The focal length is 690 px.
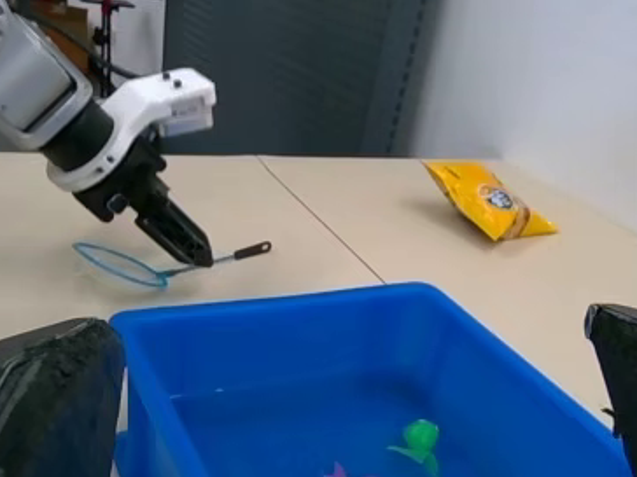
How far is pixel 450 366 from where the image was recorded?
368 millimetres

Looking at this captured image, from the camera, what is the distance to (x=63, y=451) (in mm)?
72

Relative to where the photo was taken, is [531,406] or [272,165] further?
[272,165]

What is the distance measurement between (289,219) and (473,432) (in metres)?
0.365

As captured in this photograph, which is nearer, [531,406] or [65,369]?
[65,369]

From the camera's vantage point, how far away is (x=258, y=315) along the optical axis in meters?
0.350

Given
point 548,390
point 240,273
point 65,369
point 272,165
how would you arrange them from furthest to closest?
point 272,165, point 240,273, point 548,390, point 65,369

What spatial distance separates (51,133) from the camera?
41.5 cm

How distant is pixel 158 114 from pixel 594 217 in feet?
1.894

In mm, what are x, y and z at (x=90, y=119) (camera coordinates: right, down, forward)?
(-140, -72, 428)

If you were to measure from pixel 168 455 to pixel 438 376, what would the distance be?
174mm

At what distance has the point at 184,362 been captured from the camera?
0.338 metres

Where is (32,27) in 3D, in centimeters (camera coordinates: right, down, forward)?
(-16.3, -12.0, 40.1)

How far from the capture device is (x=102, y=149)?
0.436m

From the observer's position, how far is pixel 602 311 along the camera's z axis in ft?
0.320

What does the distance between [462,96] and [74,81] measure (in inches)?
29.48

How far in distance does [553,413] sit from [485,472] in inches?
2.02

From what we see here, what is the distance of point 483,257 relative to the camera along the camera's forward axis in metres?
0.679

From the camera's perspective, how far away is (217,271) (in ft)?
1.766

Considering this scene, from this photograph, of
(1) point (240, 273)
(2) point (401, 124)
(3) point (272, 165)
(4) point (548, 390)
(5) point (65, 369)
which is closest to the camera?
(5) point (65, 369)

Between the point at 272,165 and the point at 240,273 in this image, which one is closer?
the point at 240,273

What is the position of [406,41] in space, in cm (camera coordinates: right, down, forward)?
(13.6, -30.2, 108.3)

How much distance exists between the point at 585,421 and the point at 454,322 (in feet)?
0.306
